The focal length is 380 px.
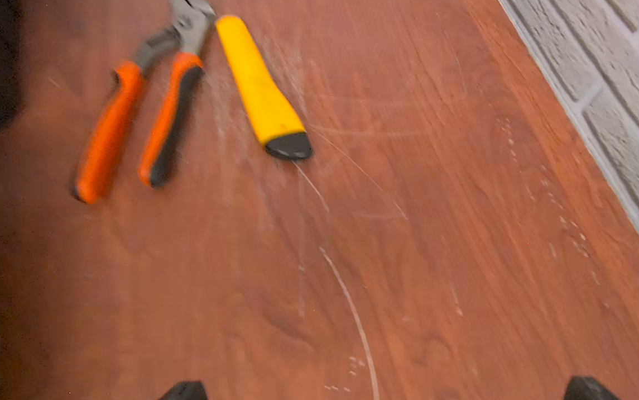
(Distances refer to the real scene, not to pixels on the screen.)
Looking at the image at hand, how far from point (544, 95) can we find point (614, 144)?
89 millimetres

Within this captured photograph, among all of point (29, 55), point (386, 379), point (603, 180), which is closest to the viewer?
point (386, 379)

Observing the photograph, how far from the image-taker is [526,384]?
0.235 m

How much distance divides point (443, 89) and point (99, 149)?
0.915ft

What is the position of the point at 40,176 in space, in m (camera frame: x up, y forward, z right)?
(0.016, 0.297, -0.184)

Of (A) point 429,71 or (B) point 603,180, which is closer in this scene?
(B) point 603,180

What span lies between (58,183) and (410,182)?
24.8cm

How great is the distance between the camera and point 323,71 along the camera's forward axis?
348 mm

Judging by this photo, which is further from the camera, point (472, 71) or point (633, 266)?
point (472, 71)

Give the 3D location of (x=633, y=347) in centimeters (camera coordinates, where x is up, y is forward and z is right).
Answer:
(-10.2, 23.9, 23.1)

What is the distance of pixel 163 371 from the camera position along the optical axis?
0.799 ft

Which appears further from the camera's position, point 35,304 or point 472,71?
point 472,71

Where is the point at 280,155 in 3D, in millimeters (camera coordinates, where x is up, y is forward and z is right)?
(32, 301, -27)

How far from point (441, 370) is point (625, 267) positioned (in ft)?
0.569

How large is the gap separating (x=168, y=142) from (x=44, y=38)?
0.498ft

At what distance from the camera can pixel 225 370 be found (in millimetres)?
244

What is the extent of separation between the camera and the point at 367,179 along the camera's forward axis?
11.80 inches

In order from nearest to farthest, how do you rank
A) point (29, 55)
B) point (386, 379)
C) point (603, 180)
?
1. point (386, 379)
2. point (603, 180)
3. point (29, 55)

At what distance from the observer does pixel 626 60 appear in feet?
0.984

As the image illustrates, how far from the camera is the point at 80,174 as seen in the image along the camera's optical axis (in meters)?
0.282

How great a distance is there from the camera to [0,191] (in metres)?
0.293

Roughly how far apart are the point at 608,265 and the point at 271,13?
370 millimetres

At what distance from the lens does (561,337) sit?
0.246 m
